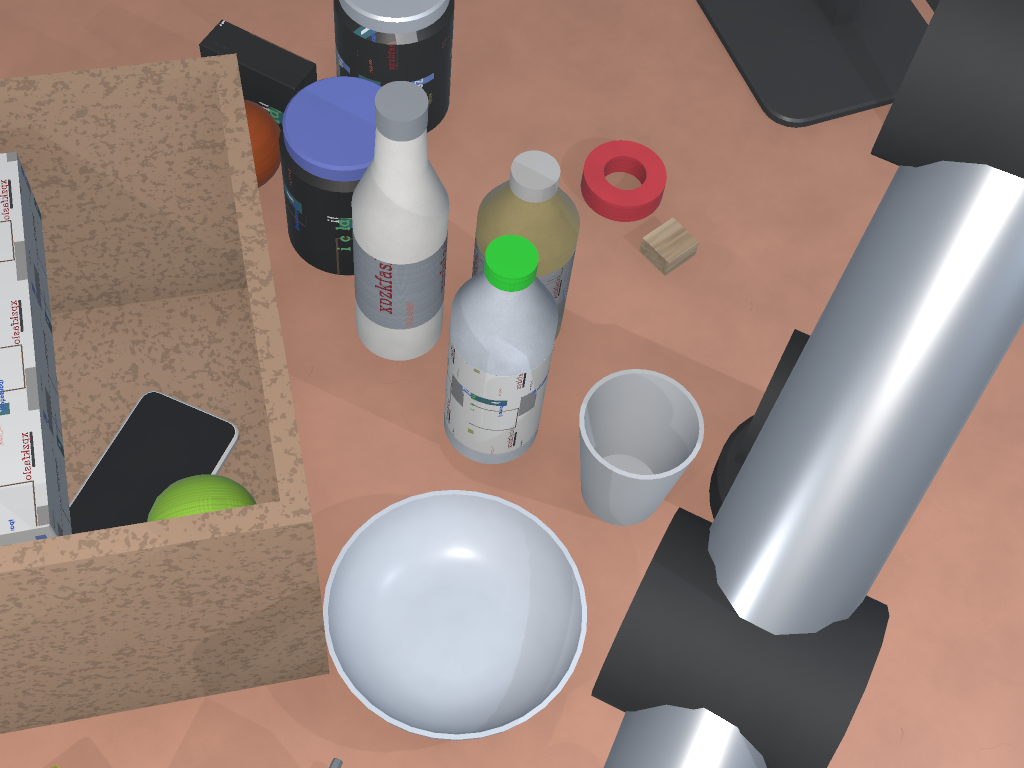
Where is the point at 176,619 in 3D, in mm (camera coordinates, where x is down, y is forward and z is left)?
(123, 744, 175)

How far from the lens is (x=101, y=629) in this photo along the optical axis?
28.91 inches

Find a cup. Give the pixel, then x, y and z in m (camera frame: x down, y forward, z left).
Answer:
[635,441], at (0.038, 0.940, -0.081)

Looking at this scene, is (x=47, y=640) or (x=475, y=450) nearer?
(x=47, y=640)

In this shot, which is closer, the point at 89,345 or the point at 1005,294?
the point at 1005,294

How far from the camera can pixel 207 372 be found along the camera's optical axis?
96.3cm

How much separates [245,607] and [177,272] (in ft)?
0.99

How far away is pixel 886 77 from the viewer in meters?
1.14

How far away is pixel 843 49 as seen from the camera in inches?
45.18

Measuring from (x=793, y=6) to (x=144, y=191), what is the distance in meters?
0.57

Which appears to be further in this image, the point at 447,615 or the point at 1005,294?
the point at 447,615

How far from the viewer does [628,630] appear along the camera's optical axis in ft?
1.87

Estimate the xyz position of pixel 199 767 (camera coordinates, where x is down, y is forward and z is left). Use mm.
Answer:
(224, 833, 182)

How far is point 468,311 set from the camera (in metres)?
0.83

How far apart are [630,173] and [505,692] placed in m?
0.42

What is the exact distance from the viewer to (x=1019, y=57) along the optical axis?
482 millimetres

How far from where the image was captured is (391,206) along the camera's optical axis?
84.7cm

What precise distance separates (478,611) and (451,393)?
0.451 ft
